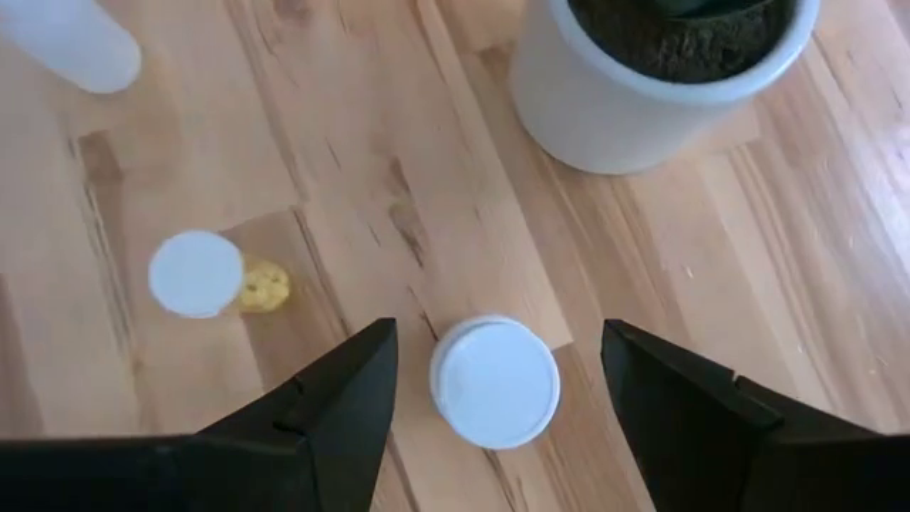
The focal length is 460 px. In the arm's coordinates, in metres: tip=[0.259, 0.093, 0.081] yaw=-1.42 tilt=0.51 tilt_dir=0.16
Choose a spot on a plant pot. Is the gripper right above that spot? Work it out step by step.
Plant pot: pixel (647, 86)
Where the gripper would land: (497, 332)
Gap right in the image ≈ 0.047 m
Gap up in the image ≈ 0.078 m
Image right, in the arm's axes = (cos(yaw), sin(yaw)) = (cos(-1.42), sin(-1.42)) = (0.150, -0.989)
Image up, in the arm's axes = (-sin(yaw), cos(yaw)) = (0.989, 0.150)
Move = gap right * image right + gap up * image up = 0.047 * (0.150, -0.989) + 0.078 * (0.989, 0.150) = (0.084, -0.035) m
Target = tip + move = (0.259, 0.093) + (0.084, -0.035) = (0.343, 0.058) m
Length of the move = sqrt(0.084^2 + (-0.035)^2) = 0.091 m
Lined up (within 0.02 m)? 0.091 >= 0.02, so no
